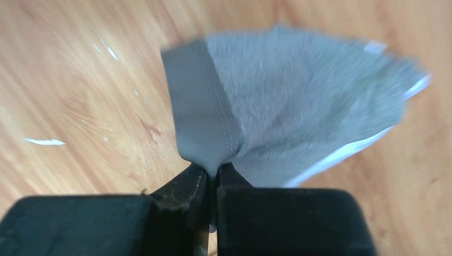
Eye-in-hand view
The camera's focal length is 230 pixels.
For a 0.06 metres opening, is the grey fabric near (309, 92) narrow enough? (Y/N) N
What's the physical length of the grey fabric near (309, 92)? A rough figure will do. Probably 0.24 metres.
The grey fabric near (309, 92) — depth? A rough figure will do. 0.22 metres, roughly.
